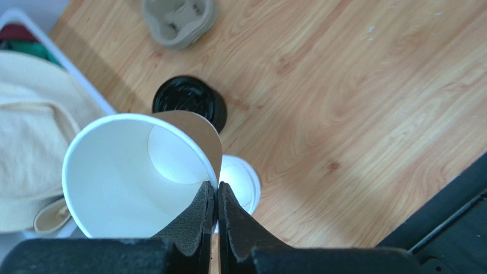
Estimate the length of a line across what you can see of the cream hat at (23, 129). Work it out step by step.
Real size ~ 26.8 cm
Edges: (23, 53), (23, 230)
Apparent size = 230 - 53 = 177 px
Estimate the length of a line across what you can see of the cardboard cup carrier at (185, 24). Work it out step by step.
Real size ~ 10.3 cm
Edges: (146, 24), (212, 24)
Apparent size = 212 - 146 = 66 px
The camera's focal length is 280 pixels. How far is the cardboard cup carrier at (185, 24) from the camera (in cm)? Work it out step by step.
Depth = focal length * real size / apparent size = 280 * 10.3 / 66 = 43.7 cm
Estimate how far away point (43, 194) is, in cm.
37.2
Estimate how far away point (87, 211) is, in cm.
15.9
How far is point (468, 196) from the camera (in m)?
0.35
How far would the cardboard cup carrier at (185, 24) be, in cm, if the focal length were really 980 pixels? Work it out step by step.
Depth = focal length * real size / apparent size = 980 * 10.3 / 66 = 152.9 cm
